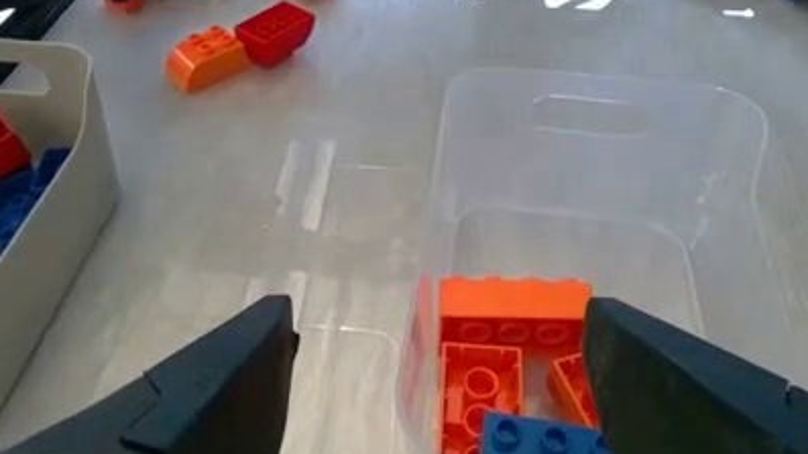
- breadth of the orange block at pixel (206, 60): 3.6 cm
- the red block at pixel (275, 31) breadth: 5.1 cm
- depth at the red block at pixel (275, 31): 44.9 cm
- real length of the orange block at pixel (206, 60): 5.1 cm
